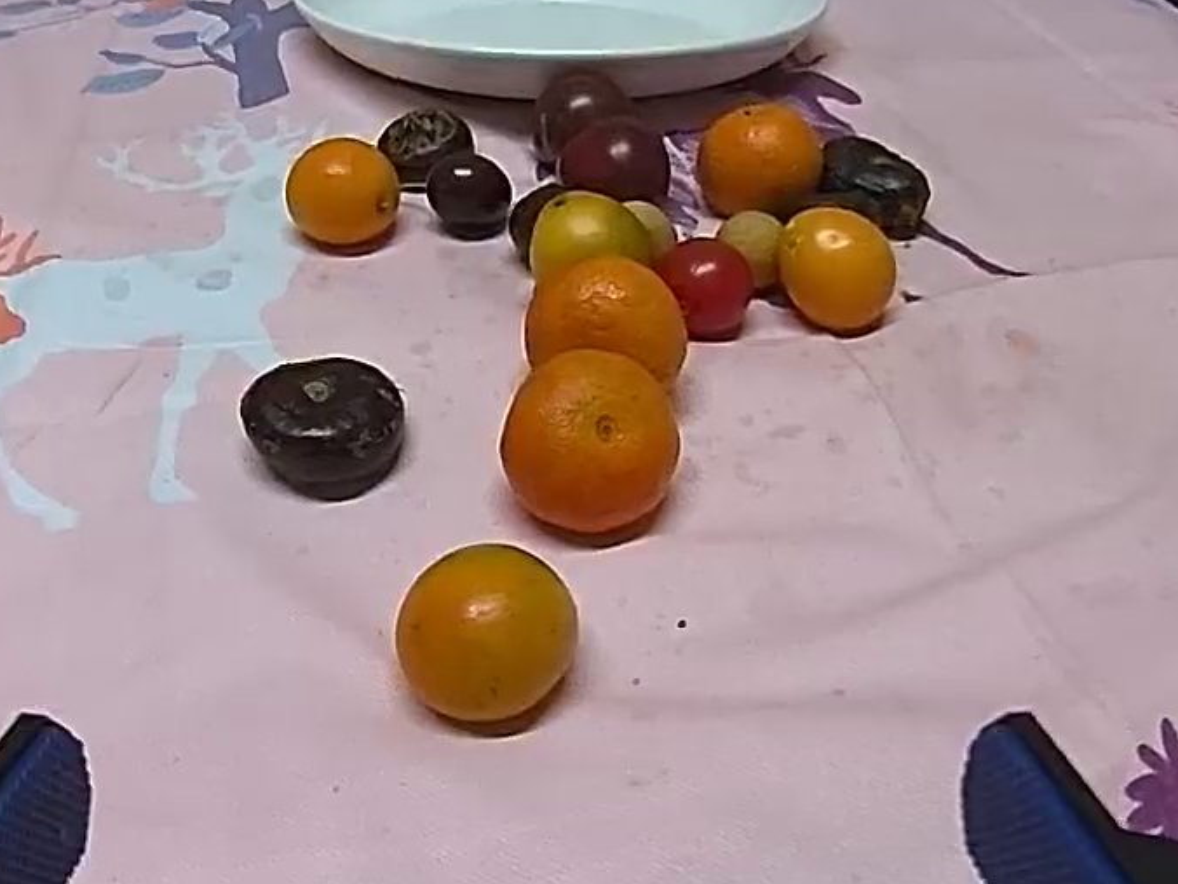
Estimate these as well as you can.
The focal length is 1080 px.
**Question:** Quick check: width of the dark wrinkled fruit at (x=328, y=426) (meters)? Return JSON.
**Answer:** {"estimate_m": 0.040}

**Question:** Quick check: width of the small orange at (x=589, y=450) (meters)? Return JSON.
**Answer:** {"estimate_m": 0.041}

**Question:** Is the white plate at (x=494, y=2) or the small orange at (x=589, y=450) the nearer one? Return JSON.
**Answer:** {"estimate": "small orange"}

